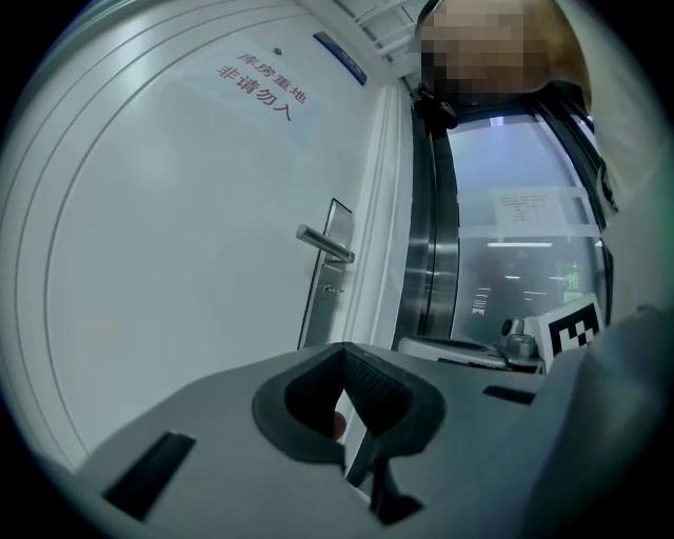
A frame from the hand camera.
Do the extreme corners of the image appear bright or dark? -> Dark
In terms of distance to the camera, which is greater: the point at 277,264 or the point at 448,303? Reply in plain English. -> That's the point at 448,303.
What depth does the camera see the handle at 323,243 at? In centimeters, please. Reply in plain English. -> Roughly 25.0cm.
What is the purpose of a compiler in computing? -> Translating source code into machine code
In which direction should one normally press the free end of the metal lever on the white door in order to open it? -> Downward
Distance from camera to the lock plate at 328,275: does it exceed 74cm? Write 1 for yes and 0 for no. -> 0
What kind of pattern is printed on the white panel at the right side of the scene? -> Black and white square blocks
